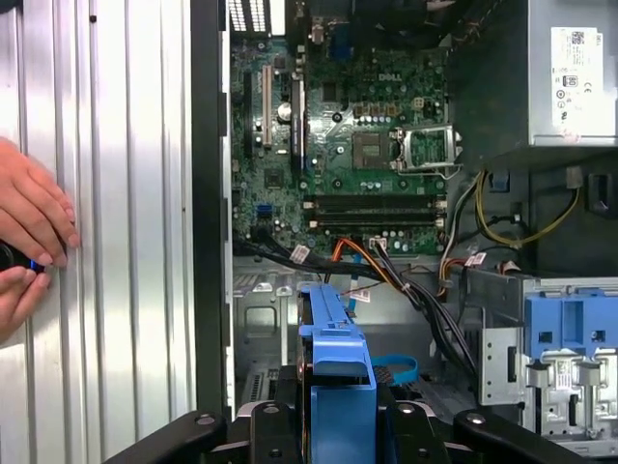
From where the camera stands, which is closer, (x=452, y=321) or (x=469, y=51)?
(x=452, y=321)

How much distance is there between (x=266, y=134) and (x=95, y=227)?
22.6 centimetres

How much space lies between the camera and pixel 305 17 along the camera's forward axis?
0.386 metres

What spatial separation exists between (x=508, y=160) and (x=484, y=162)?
0.022 meters

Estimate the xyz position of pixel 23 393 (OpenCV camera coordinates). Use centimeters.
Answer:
(-32.6, 18.1, 43.6)

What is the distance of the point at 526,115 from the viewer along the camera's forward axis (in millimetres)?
302

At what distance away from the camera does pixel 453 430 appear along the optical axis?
113 mm

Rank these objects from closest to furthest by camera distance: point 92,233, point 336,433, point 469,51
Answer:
point 336,433, point 469,51, point 92,233

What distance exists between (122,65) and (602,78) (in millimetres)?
474

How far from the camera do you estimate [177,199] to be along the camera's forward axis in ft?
1.455

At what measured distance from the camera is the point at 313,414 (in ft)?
0.398

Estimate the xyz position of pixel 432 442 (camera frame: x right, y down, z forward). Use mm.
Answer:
(31, 52, 95)

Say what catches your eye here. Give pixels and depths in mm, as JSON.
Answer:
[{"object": "disk", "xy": [338, 363], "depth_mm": 125}]

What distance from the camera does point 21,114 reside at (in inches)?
17.11

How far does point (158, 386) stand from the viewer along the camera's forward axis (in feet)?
1.461

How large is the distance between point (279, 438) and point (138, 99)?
1.459ft

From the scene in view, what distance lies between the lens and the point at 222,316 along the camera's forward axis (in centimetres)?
27.7

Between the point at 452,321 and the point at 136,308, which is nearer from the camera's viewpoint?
the point at 452,321
